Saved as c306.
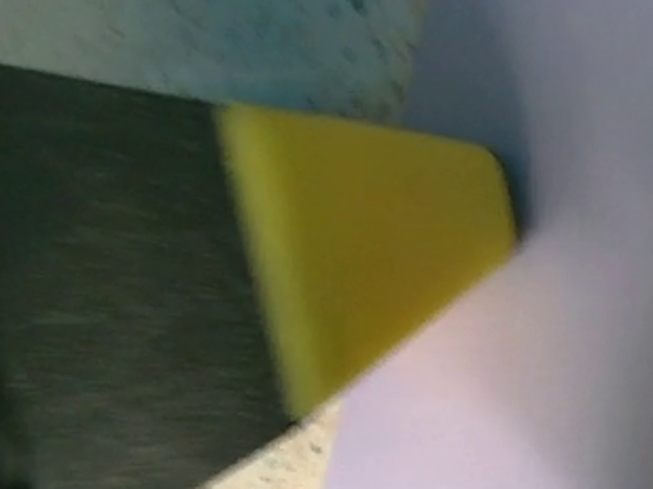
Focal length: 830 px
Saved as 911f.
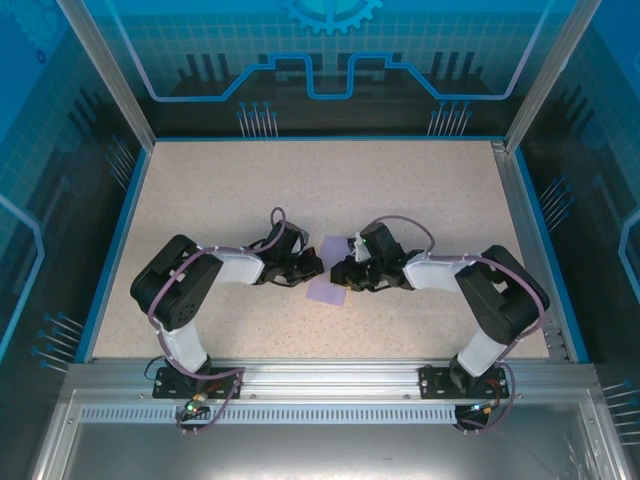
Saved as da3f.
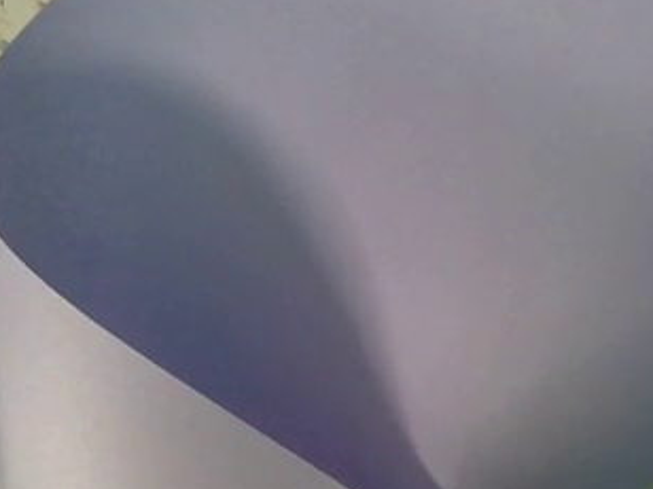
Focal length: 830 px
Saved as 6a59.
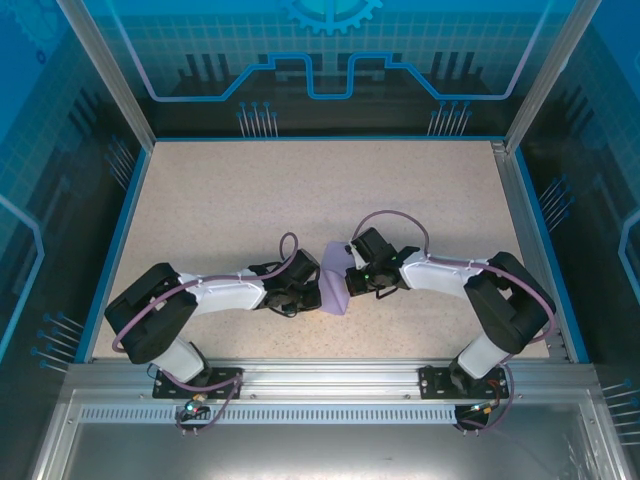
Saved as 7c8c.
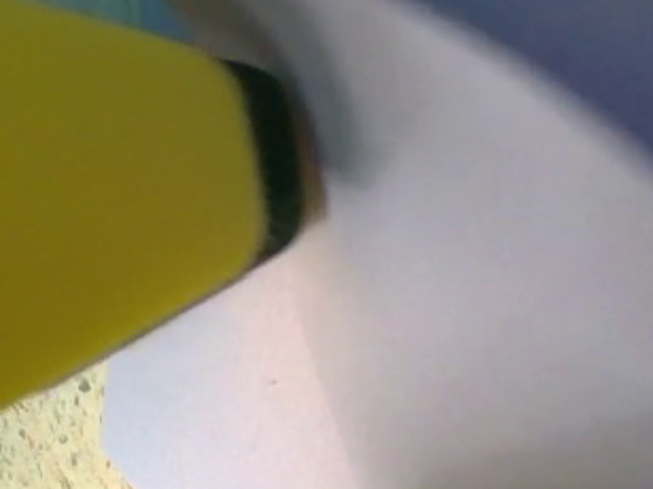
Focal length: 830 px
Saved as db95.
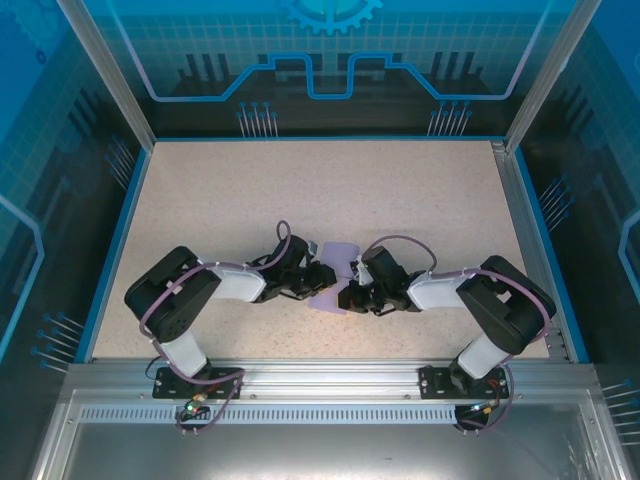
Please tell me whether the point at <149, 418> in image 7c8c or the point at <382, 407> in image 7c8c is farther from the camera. the point at <149, 418> in image 7c8c
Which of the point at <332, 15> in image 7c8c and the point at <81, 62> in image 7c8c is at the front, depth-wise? the point at <81, 62> in image 7c8c
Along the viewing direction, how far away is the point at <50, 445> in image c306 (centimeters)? roughly 9.3 cm
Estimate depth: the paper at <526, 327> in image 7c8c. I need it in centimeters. roughly 7.1 cm
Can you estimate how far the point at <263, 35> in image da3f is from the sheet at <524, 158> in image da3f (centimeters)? roughly 3.8 cm
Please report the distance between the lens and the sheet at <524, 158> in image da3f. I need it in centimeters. roughly 9.6 cm
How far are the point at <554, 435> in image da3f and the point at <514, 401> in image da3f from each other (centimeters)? roughly 0.6 cm
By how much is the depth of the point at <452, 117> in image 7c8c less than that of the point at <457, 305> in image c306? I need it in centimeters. 5.0 cm
